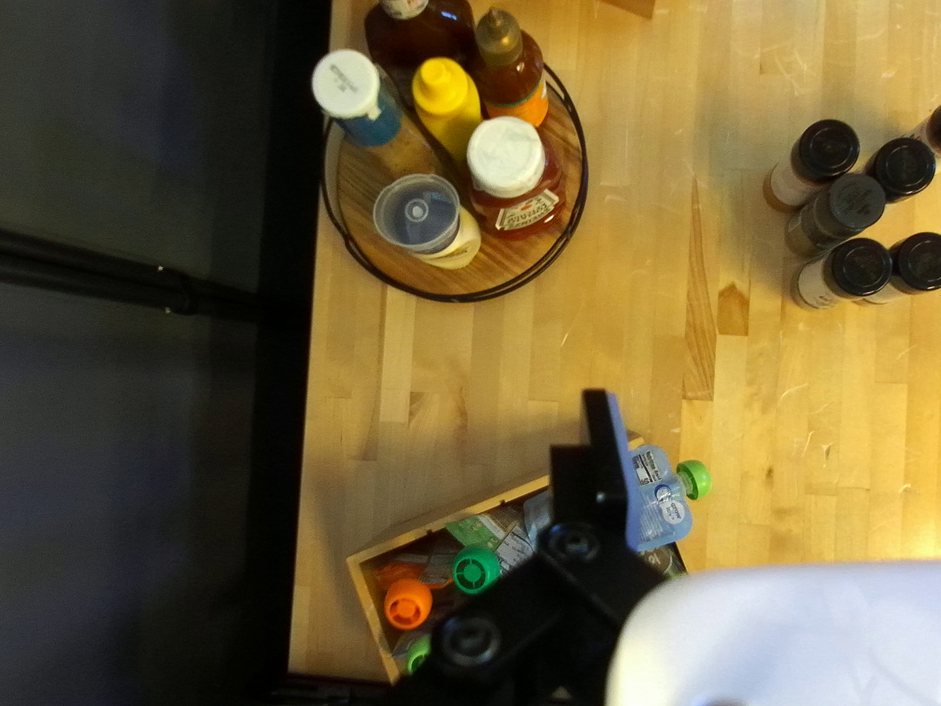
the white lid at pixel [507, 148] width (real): 5 centimetres
